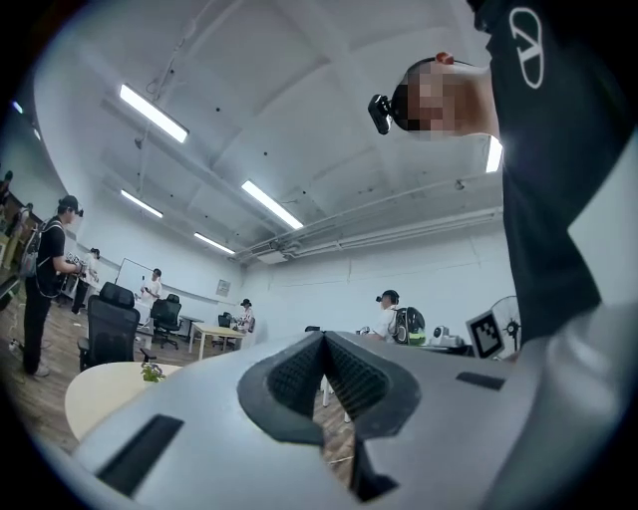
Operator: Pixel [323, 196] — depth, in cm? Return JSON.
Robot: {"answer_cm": 323.0}
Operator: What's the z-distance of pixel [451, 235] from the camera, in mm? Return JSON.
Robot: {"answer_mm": 2504}
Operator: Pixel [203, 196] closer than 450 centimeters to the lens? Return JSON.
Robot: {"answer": true}
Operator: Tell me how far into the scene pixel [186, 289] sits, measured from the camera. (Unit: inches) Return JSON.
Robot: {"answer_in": 151.1}
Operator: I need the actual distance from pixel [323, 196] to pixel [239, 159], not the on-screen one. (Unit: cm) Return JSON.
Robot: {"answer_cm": 190.0}
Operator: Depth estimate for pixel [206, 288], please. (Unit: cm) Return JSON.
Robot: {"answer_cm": 441.6}
